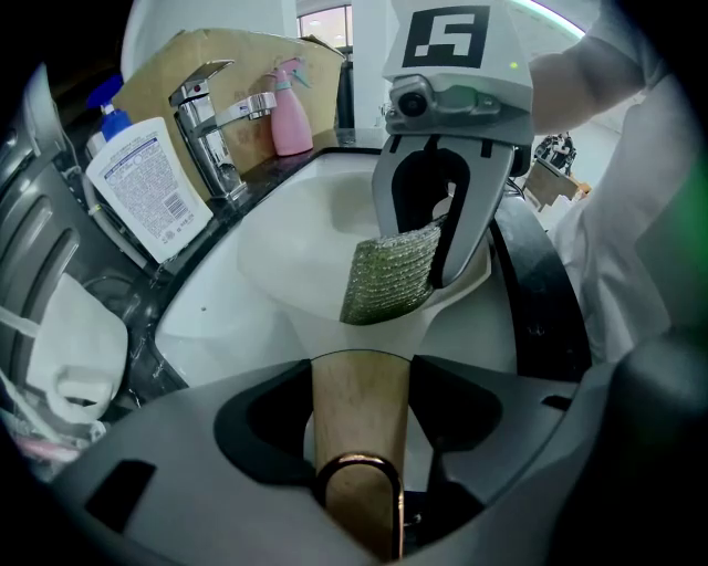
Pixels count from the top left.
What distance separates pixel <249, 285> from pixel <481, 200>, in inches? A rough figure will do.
9
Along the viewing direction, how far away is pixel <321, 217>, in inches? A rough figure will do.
11
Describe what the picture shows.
A gripper holds a pan by its wooden handle over a sink while a second gripper holds a greenish scrubbing pad against the pan, with a faucet and bottles nearby.
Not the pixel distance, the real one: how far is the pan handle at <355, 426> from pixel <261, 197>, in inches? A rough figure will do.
11
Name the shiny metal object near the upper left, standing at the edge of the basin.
It is a chrome faucet.
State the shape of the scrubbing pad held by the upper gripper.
It is roughly rectangular and looks slightly curved.
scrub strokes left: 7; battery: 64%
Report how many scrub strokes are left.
7 strokes
